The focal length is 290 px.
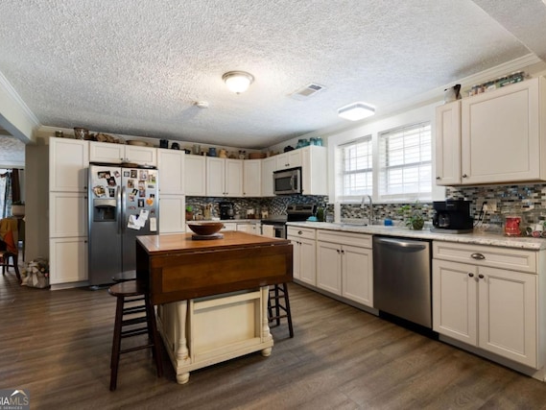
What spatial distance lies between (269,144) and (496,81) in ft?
12.7

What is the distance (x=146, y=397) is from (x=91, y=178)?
10.4 feet

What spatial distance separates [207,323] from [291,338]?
2.70ft

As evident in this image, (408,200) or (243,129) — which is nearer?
(408,200)

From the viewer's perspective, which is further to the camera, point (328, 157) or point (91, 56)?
point (328, 157)

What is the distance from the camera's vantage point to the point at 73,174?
159 inches

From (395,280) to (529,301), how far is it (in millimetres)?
957

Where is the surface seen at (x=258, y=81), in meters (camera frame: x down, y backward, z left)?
(-1.22, -2.82, 0.14)

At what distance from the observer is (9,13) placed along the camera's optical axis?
186 cm

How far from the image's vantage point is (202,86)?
2.96 m

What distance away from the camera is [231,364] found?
206 cm

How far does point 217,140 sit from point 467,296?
447 centimetres

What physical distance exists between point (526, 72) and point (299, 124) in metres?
2.59

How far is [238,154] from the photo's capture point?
584 centimetres

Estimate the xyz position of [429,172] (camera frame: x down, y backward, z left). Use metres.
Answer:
(-0.36, -3.12, -1.72)

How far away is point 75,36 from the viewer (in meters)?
2.10

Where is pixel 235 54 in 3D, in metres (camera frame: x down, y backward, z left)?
(-1.23, -2.32, 0.30)

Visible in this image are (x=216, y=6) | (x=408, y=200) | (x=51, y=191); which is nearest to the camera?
(x=216, y=6)

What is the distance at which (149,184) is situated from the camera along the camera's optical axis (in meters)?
4.25

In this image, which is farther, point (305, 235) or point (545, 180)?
point (305, 235)

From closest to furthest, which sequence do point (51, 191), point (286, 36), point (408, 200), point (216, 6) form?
point (216, 6) → point (286, 36) → point (408, 200) → point (51, 191)

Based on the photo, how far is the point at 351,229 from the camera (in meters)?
3.12

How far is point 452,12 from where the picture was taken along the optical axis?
1.82 m
